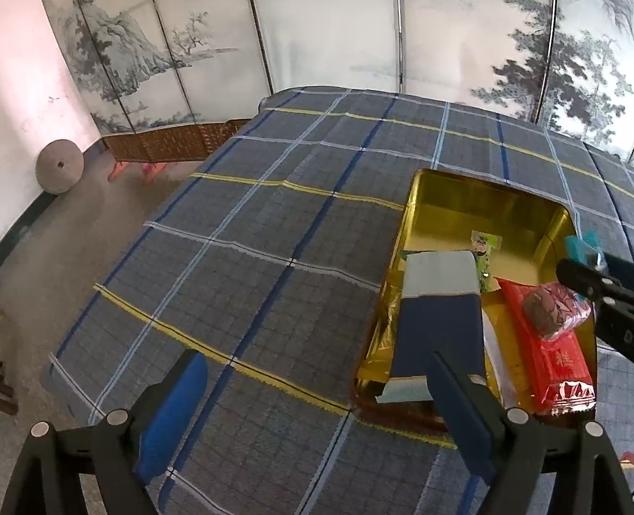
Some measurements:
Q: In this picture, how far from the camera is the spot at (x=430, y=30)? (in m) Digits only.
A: 0.732
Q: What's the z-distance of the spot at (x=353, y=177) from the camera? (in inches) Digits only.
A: 14.6
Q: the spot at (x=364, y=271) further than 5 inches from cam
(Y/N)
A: Y
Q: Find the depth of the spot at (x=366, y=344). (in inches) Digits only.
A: 7.1
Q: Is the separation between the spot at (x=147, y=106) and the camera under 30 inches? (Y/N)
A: N
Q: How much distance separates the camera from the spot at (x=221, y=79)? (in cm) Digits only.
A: 111.1
